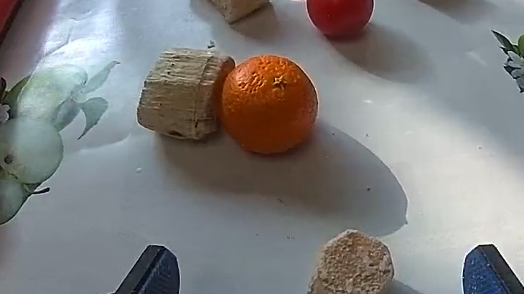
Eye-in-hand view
From the viewpoint of someone standing in front of the camera but facing toward the lens, on which side, left or right, does the beige block near column 184, row 84 sit relative to the orange near column 268, row 110?
Answer:
right
In image coordinates where x increases rightward, what sign, positive or negative, does the horizontal displacement from the beige block near column 184, row 84 to the orange near column 268, row 110 have?
Answer:
positive
